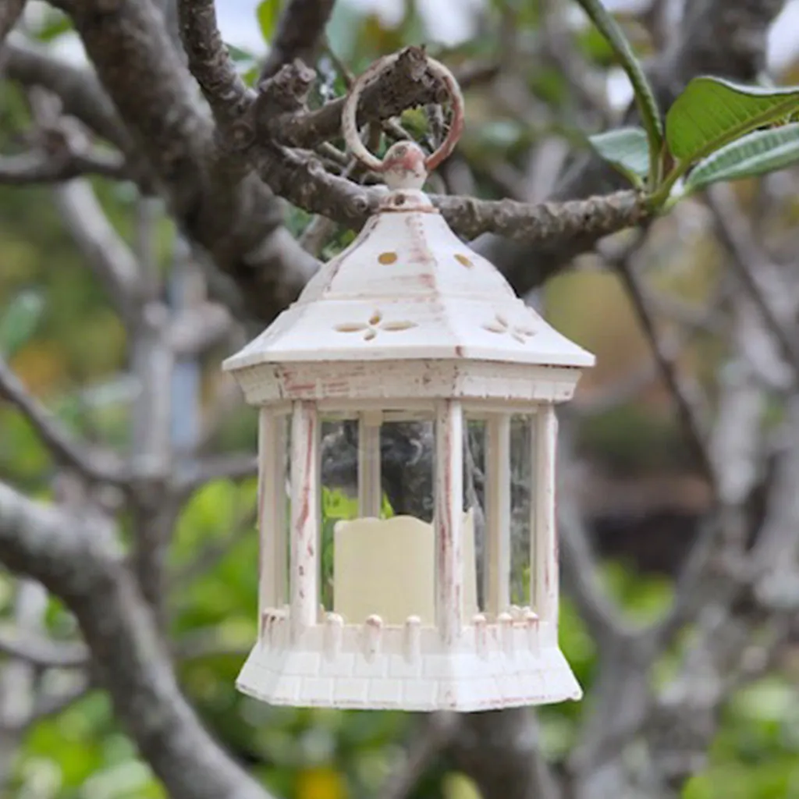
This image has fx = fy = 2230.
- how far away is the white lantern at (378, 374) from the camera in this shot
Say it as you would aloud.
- twenty-one inches
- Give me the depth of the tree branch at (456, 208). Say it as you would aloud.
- twenty-three inches
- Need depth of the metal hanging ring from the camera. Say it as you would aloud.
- twenty-two inches
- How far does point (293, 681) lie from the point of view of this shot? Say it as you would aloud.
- twenty-one inches
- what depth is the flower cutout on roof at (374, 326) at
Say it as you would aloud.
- twenty-one inches
